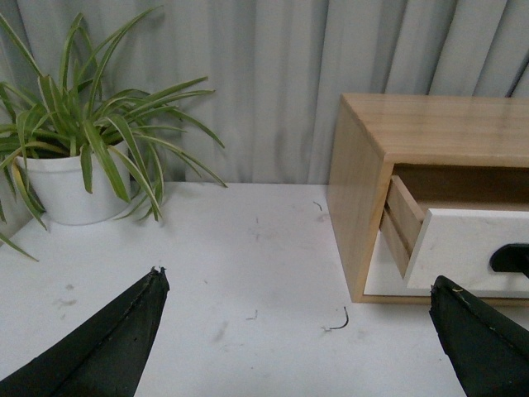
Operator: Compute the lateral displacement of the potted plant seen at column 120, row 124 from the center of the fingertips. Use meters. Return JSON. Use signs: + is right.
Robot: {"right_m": -0.211}
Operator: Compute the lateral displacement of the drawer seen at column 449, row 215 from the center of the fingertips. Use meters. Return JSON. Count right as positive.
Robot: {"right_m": 0.129}
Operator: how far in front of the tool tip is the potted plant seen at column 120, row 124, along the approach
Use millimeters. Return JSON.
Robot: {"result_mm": 379}
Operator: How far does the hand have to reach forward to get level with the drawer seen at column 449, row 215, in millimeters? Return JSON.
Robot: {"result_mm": 130}
